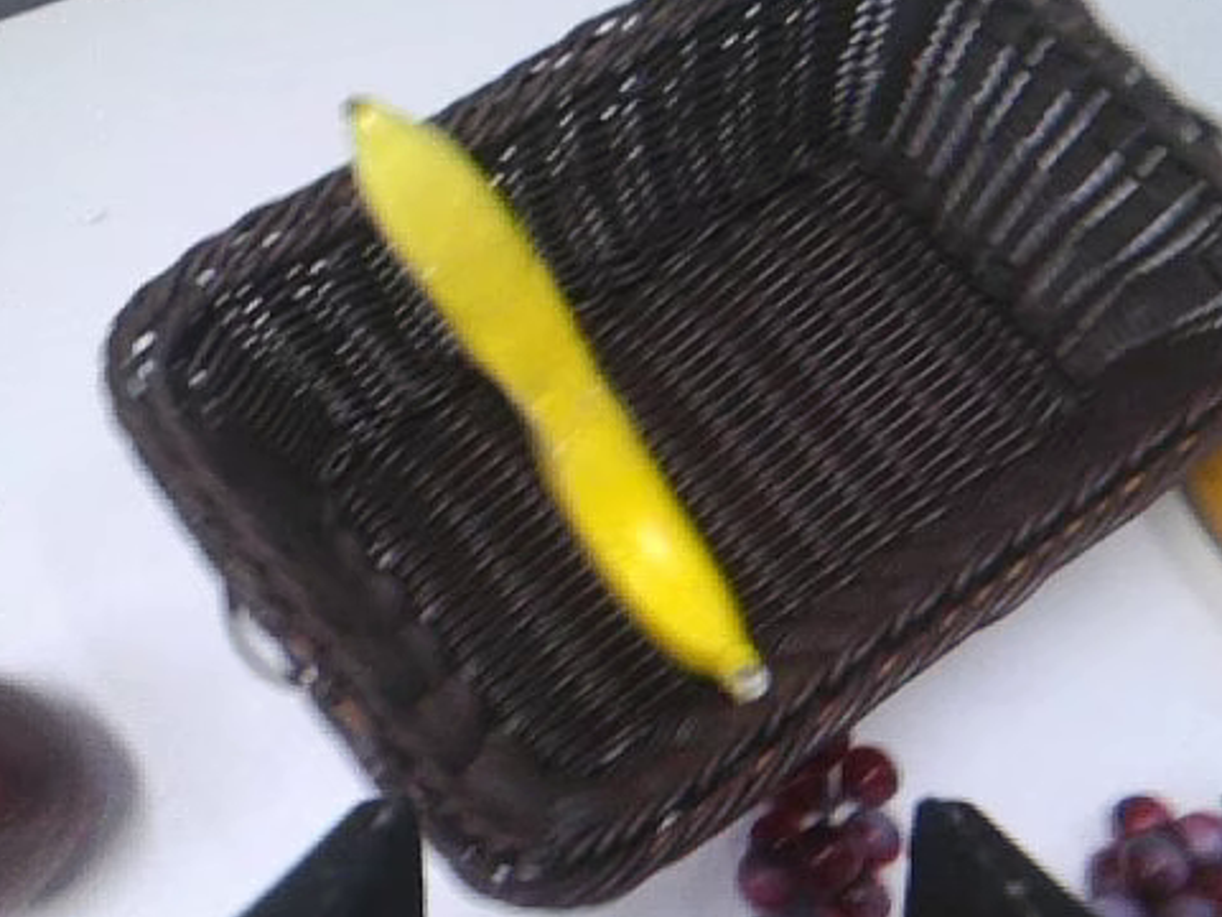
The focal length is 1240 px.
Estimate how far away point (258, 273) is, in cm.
32.6
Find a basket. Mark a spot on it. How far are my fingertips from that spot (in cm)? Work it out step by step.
Where the fingertips would meet: pixel (667, 895), depth ~ 12.0 cm
Basket: pixel (332, 671), depth ~ 29.1 cm
Forward = object depth - fingertip depth = 29.1 - 12.0 = 17.1 cm
Right of the fingertips ~ -7.5 cm
Down from the fingertips ~ -0.6 cm
Distance = sqrt(forward**2 + right**2 + down**2) = sqrt(17.1**2 + (-7.5)**2 + (-0.6)**2) = 18.7 cm
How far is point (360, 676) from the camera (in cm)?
29.2
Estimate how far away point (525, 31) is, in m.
0.444
